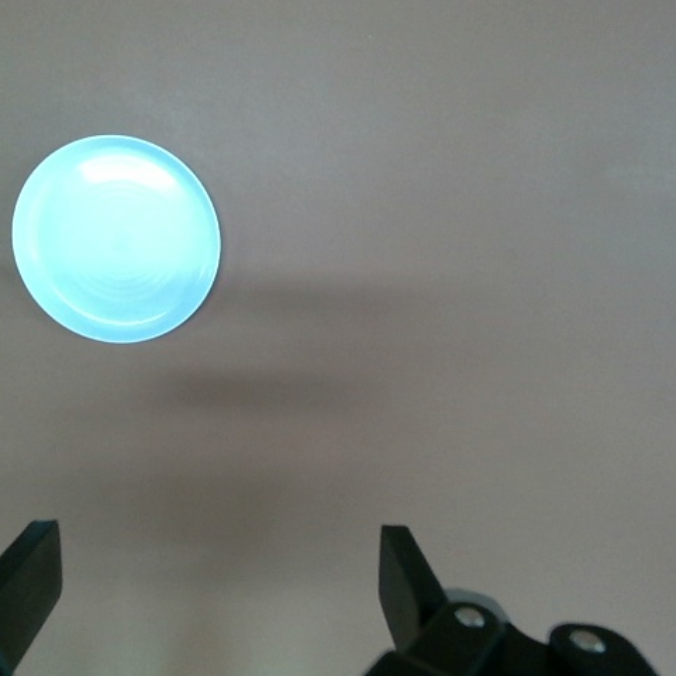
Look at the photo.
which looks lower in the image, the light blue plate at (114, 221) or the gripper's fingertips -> The gripper's fingertips.
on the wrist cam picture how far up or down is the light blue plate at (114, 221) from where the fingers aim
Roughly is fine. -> Up by 13 cm.
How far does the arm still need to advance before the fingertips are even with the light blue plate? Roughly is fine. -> 36 cm.
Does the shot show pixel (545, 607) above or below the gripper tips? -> Below.
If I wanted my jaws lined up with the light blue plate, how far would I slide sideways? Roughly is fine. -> Left by 12 cm.
